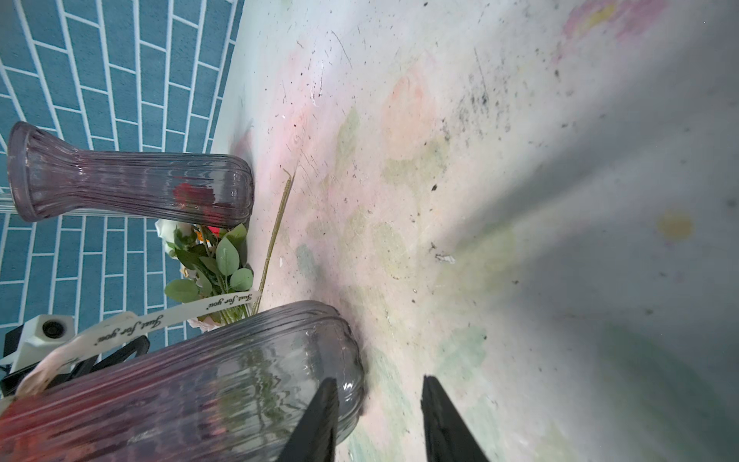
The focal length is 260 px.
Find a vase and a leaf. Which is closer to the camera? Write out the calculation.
Vase: pixel (191, 188), depth ≈ 34.5 cm
Leaf: pixel (227, 255), depth ≈ 38.7 cm
Comparison: 34.5 < 38.7
Closer to the camera: vase
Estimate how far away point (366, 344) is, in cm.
19.2
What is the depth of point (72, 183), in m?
0.277
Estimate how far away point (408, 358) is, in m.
0.161
